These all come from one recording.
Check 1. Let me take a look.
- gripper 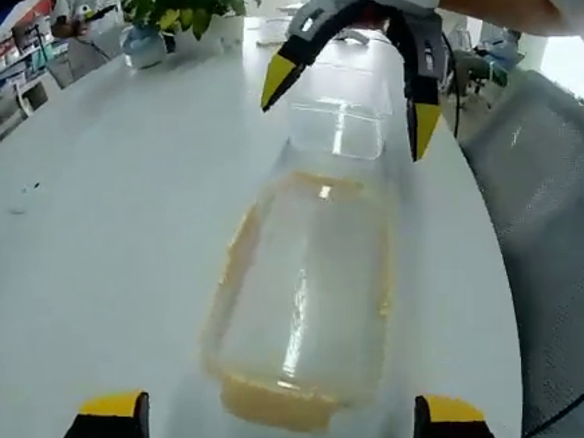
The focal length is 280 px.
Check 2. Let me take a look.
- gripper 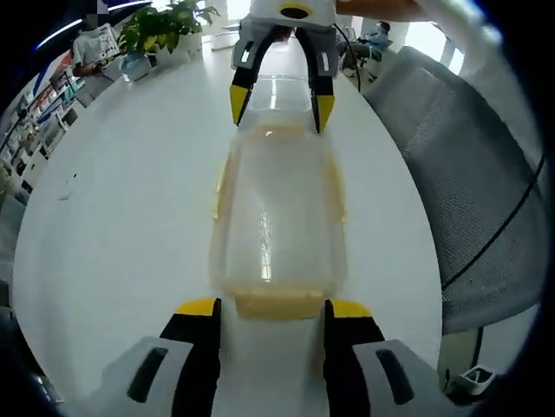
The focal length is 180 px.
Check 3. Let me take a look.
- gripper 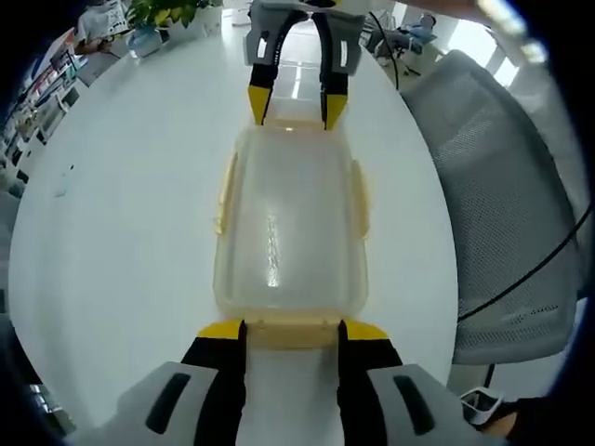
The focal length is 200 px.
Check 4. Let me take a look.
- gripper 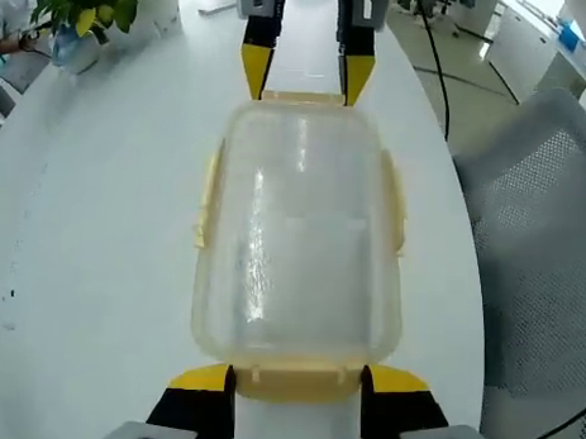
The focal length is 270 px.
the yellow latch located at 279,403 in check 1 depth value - 13.7cm
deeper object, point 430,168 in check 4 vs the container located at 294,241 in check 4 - Point 430,168 in check 4
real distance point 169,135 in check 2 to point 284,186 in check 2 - 19.3cm
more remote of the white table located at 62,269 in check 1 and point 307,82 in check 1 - Point 307,82 in check 1
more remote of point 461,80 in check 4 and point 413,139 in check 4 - Point 461,80 in check 4
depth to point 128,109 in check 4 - 33.7cm
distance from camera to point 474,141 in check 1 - 33.8cm
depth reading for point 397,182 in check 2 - 18.9cm
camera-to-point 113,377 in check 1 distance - 14.0cm
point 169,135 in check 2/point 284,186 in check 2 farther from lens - Point 169,135 in check 2
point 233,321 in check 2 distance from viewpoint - 12.4cm
